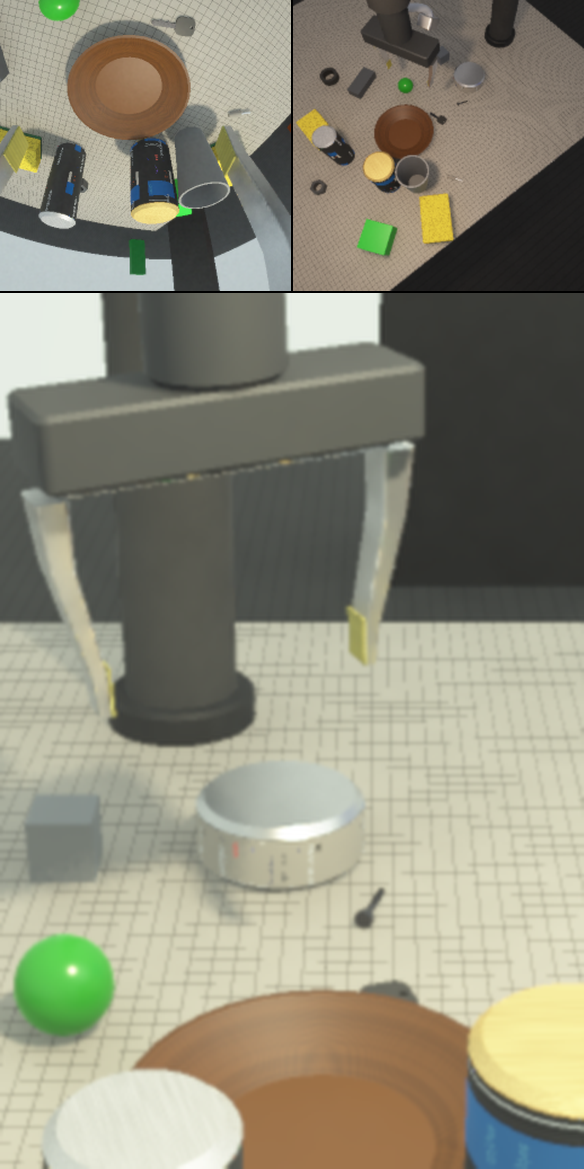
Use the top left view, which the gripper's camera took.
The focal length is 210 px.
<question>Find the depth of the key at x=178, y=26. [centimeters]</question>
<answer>Roughly 20.6 cm.</answer>
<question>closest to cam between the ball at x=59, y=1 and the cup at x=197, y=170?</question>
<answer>The ball.</answer>
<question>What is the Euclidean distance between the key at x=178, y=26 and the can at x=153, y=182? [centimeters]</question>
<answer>Roughly 19.5 cm.</answer>
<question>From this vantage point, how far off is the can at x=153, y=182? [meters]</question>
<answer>Roughly 0.273 m.</answer>
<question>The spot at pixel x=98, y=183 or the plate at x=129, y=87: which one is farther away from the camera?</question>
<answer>The spot at pixel x=98, y=183.</answer>
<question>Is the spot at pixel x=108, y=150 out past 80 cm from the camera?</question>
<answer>No.</answer>
